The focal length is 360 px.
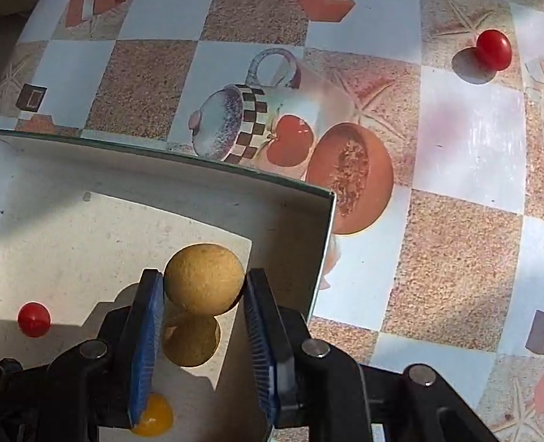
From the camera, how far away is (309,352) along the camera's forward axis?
80mm

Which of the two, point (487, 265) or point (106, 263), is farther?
point (106, 263)

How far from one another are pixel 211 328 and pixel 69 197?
11.5 cm

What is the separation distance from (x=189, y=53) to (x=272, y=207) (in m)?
0.105

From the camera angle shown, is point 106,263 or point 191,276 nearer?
point 191,276

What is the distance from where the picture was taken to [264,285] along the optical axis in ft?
0.361

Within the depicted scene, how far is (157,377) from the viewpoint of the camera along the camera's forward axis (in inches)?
6.43

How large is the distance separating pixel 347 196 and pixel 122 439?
0.174 meters

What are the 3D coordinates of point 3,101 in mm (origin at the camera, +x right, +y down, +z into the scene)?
(-201, -89, 207)

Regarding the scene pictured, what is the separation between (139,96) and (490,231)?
0.667ft

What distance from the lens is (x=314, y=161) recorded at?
17.0cm

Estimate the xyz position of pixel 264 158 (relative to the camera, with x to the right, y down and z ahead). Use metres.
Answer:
(-0.003, -0.030, 0.174)

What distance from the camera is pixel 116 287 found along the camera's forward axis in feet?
0.568

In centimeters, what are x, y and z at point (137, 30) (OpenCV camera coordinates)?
(-8.4, -12.5, 20.1)

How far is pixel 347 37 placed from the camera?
17.5 cm

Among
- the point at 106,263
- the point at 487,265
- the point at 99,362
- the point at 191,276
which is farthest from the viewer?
the point at 106,263

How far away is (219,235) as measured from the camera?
17.0cm

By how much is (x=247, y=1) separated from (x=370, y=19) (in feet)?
0.246

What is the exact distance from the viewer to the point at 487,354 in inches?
5.62

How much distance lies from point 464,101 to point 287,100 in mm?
94

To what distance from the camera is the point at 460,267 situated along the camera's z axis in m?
0.151

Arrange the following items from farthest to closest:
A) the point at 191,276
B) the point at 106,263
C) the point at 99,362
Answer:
the point at 106,263
the point at 191,276
the point at 99,362

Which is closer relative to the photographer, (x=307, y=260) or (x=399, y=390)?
(x=399, y=390)
